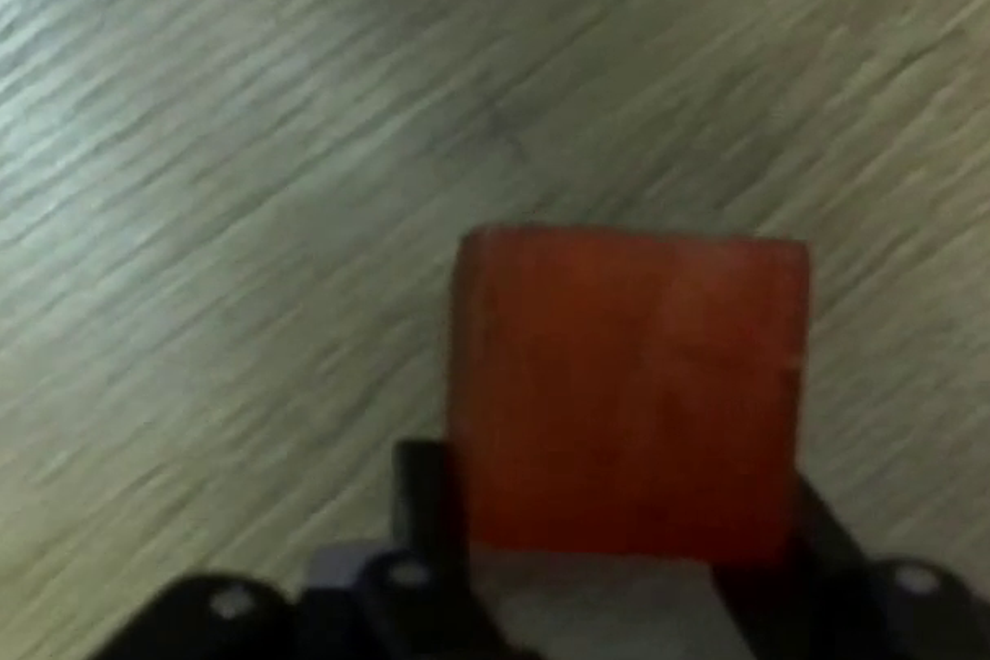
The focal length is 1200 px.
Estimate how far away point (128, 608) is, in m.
0.181
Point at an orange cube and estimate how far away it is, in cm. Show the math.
Position in the image: (625, 354)
Endpoints: (615, 553), (635, 233)
Size in pixels = sqrt((635 - 615)^2 + (553 - 233)^2) = 321 px
Real size: about 3.9 cm
Depth = focal length * real size / size in pixels = 1200 * 3.9 / 321 = 14.6 cm
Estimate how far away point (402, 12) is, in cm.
18.3
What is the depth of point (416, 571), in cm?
12.6
